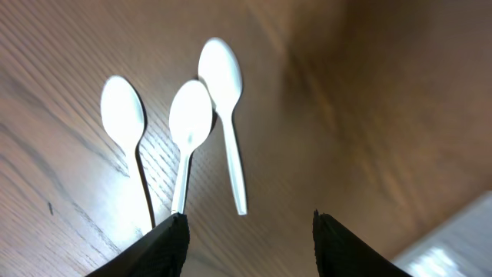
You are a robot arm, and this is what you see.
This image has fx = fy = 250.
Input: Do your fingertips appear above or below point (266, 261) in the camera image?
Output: above
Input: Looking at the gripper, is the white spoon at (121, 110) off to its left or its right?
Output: left
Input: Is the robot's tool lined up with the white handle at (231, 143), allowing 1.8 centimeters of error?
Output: no
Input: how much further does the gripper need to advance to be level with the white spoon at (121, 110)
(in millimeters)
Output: 141 millimeters
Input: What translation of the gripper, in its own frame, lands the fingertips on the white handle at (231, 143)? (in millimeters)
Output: 15 millimeters left; 36 millimeters down; 140 millimeters forward
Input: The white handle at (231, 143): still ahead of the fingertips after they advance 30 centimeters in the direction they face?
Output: no
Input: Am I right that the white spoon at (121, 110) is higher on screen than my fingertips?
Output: yes
